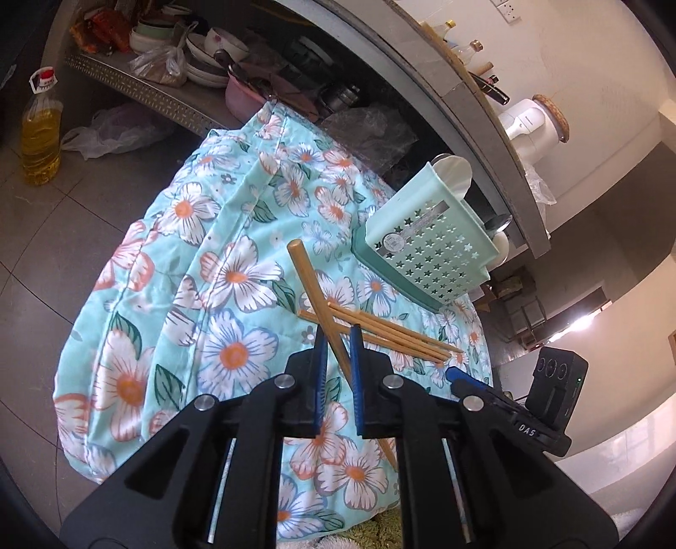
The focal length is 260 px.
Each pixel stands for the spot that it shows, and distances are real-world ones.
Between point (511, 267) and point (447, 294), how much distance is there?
15.297 ft

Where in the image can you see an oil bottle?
(40,135)

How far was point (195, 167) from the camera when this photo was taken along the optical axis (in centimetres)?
22.2

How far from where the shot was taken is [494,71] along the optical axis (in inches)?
25.80

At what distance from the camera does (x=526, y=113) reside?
23.40 inches

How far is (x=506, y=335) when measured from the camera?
3.162m

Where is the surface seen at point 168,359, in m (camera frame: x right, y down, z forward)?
(-0.102, 0.054, 0.124)

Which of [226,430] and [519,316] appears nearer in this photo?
[226,430]

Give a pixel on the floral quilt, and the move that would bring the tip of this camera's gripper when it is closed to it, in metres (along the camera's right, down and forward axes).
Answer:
(237, 270), offset (-0.081, -0.033, 0.066)

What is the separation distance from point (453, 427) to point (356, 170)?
0.395 metres

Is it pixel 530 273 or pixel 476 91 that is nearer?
pixel 476 91

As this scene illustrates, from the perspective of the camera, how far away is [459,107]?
1.196 ft

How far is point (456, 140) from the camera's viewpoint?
1.488 feet

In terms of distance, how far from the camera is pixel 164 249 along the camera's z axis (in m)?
0.163

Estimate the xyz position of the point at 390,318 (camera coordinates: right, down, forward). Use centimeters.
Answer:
(6.0, 5.9, 30.1)

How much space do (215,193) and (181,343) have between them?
0.141 metres

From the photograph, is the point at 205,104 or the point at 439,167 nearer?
the point at 439,167

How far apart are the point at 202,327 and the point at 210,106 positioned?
56.7 centimetres

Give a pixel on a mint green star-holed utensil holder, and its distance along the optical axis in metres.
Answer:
(427,237), 0.290 metres

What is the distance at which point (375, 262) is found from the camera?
0.328 meters
